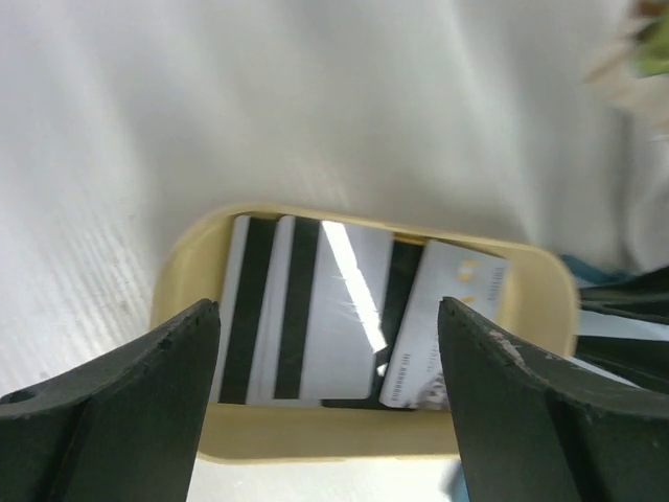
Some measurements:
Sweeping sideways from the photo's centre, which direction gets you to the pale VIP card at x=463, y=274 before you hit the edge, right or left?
Right
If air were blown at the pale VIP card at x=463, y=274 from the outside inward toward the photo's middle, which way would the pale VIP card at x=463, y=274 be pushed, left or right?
Left
